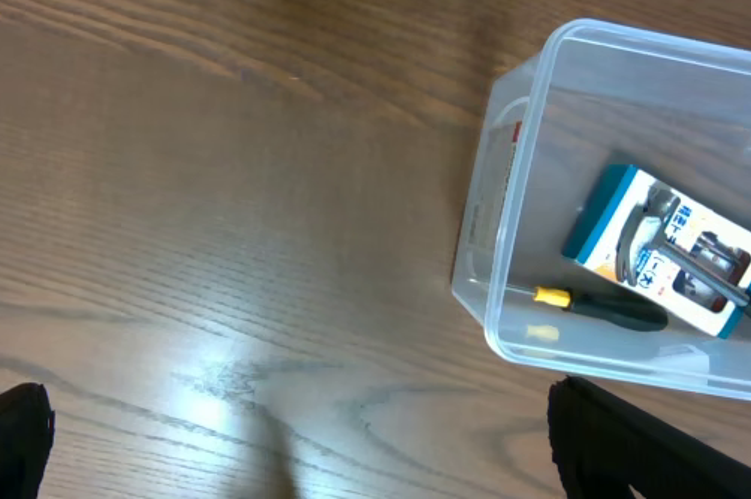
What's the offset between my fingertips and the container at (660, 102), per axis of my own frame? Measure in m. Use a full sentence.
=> I can touch the container with my fingertips by moving 0.249 m right, 0.002 m up and 0.284 m forward.
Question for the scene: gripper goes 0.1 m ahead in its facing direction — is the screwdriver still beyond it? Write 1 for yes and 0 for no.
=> 1
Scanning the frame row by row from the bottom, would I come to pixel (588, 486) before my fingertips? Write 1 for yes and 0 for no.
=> 1.
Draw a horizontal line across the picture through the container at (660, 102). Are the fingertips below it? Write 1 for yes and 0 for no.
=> 1.
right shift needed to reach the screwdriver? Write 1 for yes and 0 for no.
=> 1
